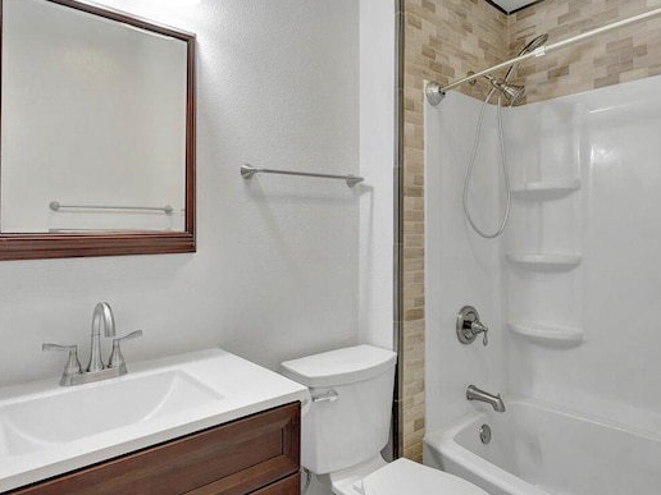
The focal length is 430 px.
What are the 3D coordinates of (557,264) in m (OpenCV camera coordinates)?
(1.09, 0.08, 2.11)

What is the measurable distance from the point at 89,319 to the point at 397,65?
4.65ft

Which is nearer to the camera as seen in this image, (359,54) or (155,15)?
(155,15)

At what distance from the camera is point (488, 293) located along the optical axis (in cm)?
216

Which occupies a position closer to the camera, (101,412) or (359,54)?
(101,412)

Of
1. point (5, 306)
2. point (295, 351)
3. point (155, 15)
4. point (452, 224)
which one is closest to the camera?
point (5, 306)

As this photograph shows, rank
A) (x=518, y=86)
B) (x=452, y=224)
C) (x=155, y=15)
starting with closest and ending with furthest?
(x=155, y=15) < (x=452, y=224) < (x=518, y=86)

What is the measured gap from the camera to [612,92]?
1.95 m

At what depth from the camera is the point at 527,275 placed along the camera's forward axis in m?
2.24

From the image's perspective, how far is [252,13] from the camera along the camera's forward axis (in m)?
1.49

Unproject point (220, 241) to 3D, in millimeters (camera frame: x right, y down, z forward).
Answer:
(-369, -22, 1416)

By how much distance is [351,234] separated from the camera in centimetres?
182

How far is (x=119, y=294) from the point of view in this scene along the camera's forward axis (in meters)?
1.21

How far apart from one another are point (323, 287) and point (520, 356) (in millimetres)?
1209

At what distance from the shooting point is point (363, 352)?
1680 millimetres

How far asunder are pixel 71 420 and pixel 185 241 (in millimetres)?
565

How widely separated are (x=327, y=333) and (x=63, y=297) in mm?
953

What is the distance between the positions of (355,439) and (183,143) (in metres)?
1.15

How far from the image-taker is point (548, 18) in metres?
2.20

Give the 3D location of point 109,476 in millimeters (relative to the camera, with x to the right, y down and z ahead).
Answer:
(-414, 428, 782)

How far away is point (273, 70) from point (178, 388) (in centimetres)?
112

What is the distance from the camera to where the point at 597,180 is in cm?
201

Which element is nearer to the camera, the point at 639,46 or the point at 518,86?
the point at 639,46
